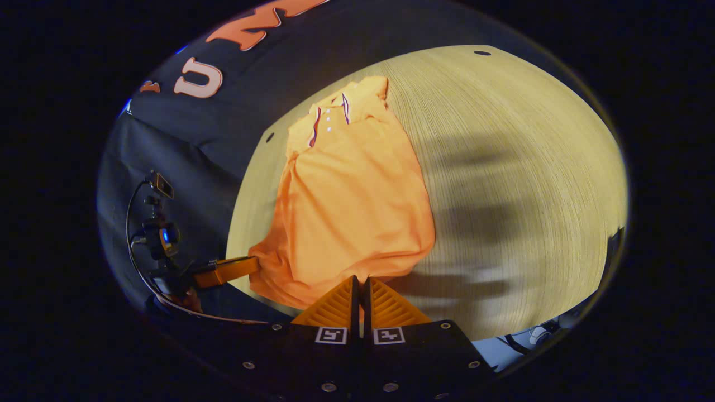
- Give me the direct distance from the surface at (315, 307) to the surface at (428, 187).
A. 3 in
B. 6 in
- B
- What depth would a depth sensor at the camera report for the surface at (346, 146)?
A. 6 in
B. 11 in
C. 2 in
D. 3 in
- B
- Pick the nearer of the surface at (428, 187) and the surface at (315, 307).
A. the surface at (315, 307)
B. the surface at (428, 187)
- A
